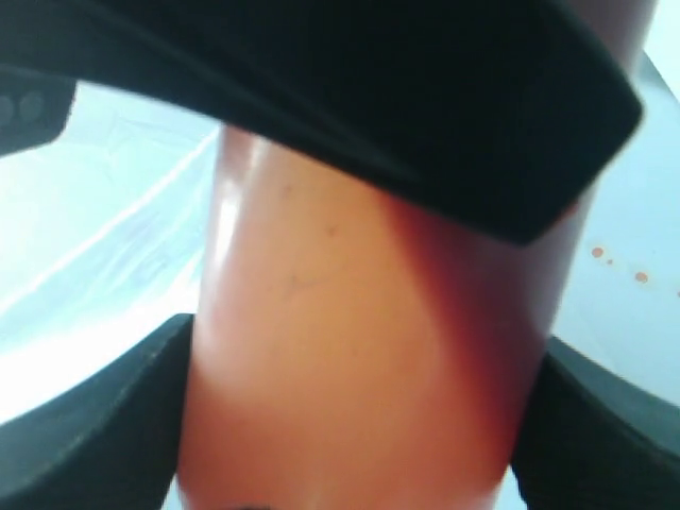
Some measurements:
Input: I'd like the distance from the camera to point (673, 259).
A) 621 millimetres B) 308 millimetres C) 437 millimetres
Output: B) 308 millimetres
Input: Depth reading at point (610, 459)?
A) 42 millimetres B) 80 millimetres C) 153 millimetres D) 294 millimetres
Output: B) 80 millimetres
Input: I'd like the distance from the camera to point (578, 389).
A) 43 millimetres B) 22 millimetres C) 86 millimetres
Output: C) 86 millimetres
